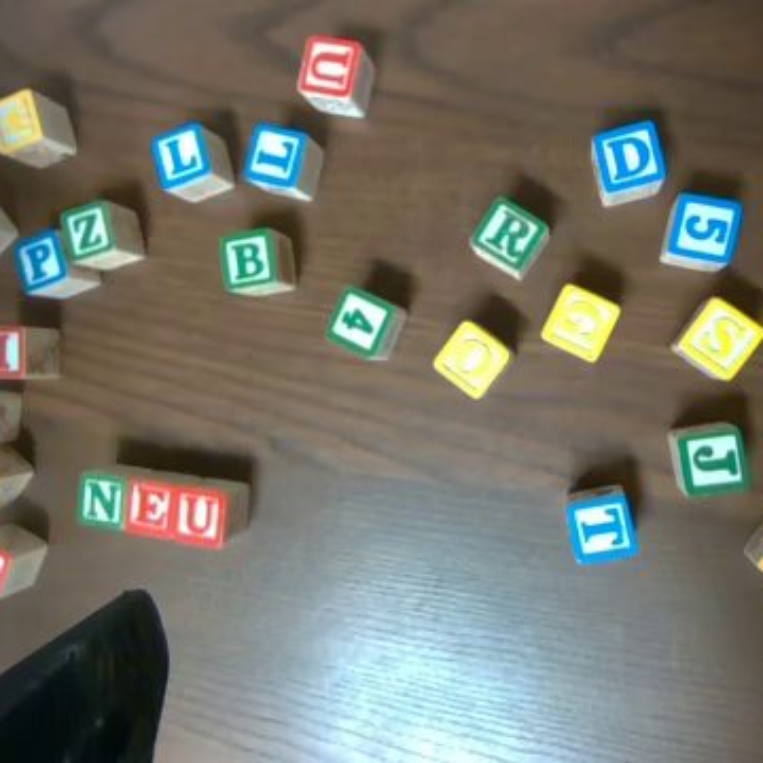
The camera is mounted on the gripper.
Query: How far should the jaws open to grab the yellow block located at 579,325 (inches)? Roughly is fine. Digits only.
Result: 1
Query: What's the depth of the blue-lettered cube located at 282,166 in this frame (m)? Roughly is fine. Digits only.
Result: 0.37
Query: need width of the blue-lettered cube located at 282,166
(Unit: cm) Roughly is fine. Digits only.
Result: 4
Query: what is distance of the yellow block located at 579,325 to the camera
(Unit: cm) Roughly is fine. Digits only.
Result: 34
